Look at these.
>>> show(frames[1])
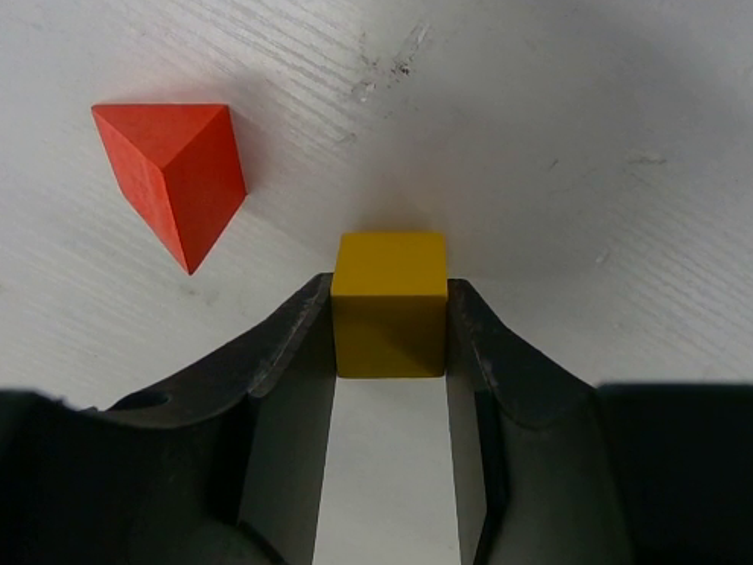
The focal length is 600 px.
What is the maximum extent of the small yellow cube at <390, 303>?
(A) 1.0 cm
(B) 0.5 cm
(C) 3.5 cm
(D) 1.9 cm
(C)
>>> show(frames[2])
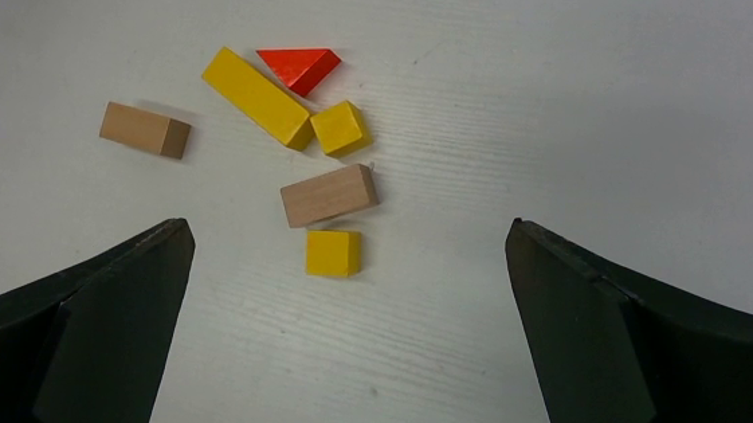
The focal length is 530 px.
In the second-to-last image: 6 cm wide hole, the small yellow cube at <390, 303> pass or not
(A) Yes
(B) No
(A)
